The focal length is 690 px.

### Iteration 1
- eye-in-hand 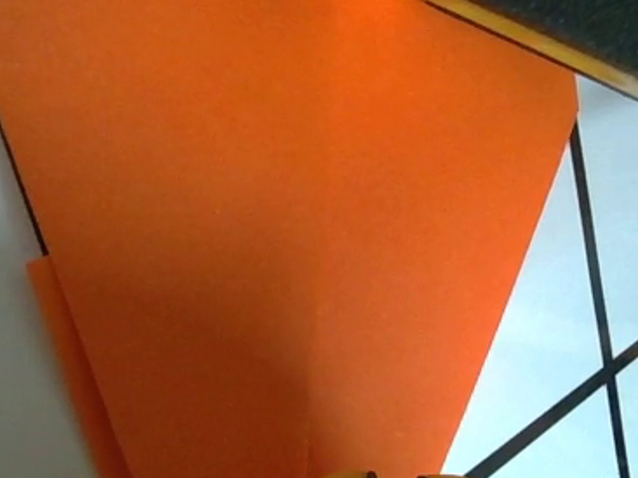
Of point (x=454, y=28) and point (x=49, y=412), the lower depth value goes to point (x=49, y=412).

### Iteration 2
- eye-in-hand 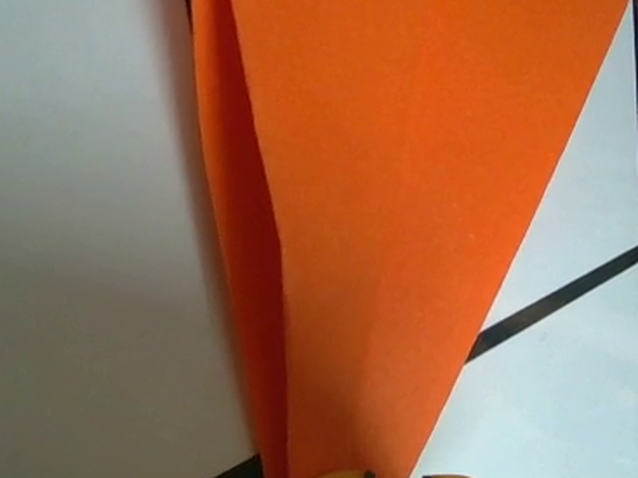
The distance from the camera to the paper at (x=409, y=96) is 0.095 metres.
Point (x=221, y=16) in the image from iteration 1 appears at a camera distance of 0.091 metres.
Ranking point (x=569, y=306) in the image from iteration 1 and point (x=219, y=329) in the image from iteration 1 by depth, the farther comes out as point (x=569, y=306) in the image from iteration 1.
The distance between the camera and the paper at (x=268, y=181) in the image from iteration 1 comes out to 0.096 metres.
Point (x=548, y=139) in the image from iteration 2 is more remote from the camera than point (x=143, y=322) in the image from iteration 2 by 0.040 metres.
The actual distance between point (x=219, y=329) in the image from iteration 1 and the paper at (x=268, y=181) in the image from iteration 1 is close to 0.021 metres.
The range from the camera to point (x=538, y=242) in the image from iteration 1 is 0.130 metres.
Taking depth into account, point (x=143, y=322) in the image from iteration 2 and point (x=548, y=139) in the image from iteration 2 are 0.075 metres apart.
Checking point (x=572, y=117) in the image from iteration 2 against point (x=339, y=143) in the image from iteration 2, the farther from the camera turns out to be point (x=572, y=117) in the image from iteration 2.
